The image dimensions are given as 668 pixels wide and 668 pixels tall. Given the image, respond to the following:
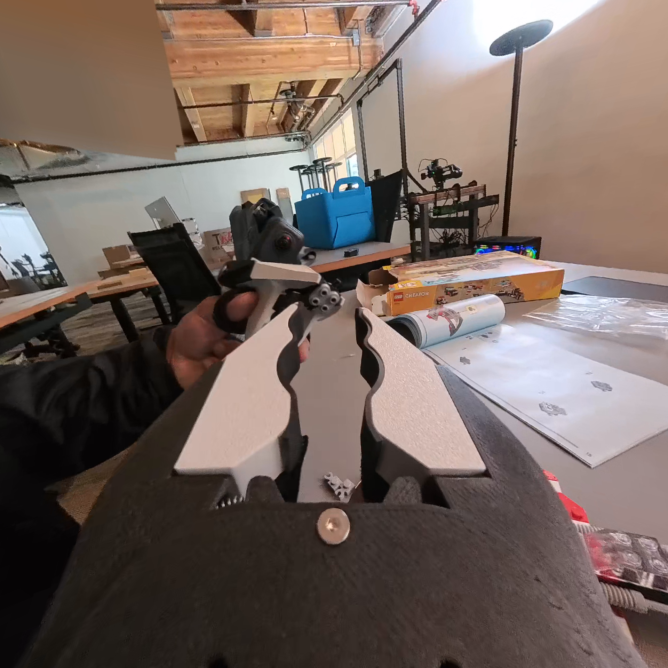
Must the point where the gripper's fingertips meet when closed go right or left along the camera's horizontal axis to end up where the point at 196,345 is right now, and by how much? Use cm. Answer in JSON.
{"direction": "left", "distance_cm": 12.1}

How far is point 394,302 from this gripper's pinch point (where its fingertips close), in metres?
0.327

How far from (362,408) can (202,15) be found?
5.235m

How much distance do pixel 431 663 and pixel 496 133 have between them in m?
3.768

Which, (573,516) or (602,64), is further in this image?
(602,64)

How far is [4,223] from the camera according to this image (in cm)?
476.3

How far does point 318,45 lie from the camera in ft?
12.902

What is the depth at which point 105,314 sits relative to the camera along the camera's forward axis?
4.524 meters

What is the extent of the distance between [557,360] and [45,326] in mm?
2020

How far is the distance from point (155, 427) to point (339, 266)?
1.089 metres

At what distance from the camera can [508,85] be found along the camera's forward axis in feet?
8.398

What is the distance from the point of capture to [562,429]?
0.214 meters

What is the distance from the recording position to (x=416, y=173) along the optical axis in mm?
3976

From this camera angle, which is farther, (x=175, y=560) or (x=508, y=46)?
(x=508, y=46)

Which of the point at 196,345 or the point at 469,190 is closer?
the point at 196,345

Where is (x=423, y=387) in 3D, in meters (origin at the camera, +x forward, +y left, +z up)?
(0.086, -0.028, -0.016)

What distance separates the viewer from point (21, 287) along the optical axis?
432.6cm

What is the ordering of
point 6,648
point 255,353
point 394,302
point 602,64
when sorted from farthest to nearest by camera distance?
point 602,64 > point 394,302 > point 6,648 > point 255,353

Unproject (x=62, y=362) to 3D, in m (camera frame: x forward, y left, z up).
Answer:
(0.254, 0.246, -0.025)

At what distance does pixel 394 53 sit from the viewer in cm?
374.6

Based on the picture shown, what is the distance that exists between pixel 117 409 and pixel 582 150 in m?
3.249

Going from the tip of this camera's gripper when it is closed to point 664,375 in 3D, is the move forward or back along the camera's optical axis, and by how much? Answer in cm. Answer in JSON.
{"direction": "forward", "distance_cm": 9.6}

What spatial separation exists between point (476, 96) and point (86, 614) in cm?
404.4

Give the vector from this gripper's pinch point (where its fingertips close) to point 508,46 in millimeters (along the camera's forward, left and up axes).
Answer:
(1981, -1330, 2178)

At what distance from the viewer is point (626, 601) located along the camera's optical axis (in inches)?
4.48

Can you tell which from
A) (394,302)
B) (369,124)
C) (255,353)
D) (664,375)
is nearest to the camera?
(255,353)

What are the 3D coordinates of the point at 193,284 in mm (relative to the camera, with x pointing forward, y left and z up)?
(1432, 717, 255)
